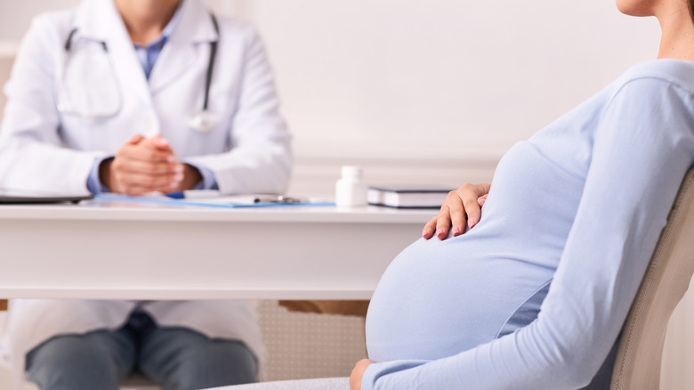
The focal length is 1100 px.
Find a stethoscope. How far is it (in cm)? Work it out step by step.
Pixel: (193, 121)
Endpoints: (58, 87), (209, 91)
Apparent size = sqrt((209 - 58)^2 + (91 - 87)^2) = 151 px
Real size ≈ 29.7 cm
Depth = focal length * real size / apparent size = 1100 * 29.7 / 151 = 216.4 cm
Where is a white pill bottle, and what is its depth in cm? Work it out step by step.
Pixel: (351, 188)
Endpoints: (348, 207), (353, 166)
Apparent size = sqrt((353 - 348)^2 + (207 - 166)^2) = 41 px
Real size ≈ 6.6 cm
Depth = focal length * real size / apparent size = 1100 * 6.6 / 41 = 177.1 cm
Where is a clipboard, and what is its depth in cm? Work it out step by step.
Pixel: (206, 202)
Endpoints: (94, 199), (333, 204)
Apparent size = sqrt((333 - 94)^2 + (204 - 199)^2) = 239 px
Real size ≈ 37.2 cm
Depth = focal length * real size / apparent size = 1100 * 37.2 / 239 = 171.2 cm
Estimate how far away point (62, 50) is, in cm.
214.9
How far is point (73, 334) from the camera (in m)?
1.77
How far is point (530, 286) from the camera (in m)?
1.26
